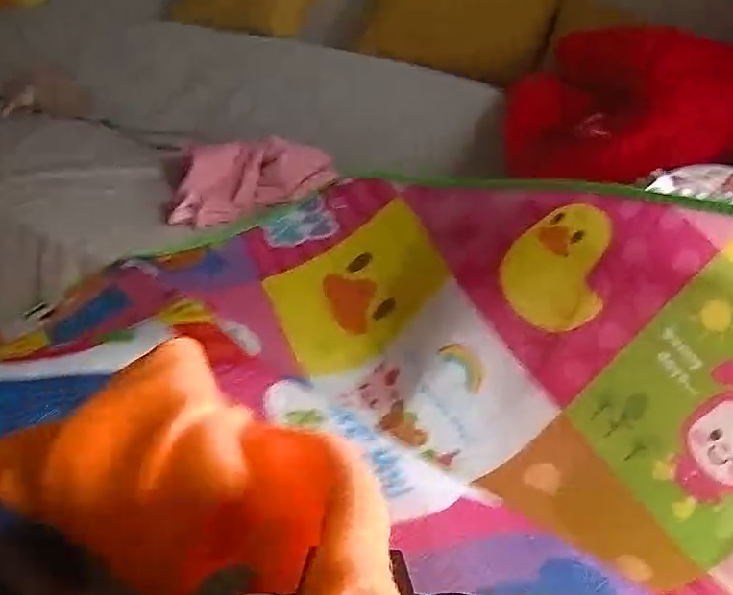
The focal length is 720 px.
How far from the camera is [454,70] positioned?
1350 mm

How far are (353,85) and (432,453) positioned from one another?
925 millimetres

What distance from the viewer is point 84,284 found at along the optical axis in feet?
2.726

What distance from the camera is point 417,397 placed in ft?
2.155

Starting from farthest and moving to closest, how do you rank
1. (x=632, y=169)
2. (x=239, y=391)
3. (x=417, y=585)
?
(x=632, y=169), (x=239, y=391), (x=417, y=585)

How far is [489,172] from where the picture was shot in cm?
121.7

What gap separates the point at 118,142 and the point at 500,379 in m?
1.089

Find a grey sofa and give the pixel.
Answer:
(72, 160)

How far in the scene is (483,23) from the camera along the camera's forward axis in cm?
133.0

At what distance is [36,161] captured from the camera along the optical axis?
122.5cm

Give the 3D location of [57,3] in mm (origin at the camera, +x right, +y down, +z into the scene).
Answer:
(-951, -955, 1968)

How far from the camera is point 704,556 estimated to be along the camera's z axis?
50.0 cm

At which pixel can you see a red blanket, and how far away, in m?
(648, 103), 0.953 m

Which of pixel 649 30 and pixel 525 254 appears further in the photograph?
pixel 649 30

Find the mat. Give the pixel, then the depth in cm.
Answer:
(629,343), 55.3 cm

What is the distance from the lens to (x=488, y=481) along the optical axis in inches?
23.55

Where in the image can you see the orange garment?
(187,458)

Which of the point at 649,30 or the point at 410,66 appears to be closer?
the point at 649,30

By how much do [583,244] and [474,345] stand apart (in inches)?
5.26

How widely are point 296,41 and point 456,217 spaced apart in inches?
34.03

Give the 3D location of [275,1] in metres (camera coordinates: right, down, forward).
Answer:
(-0.202, -0.684, 1.533)
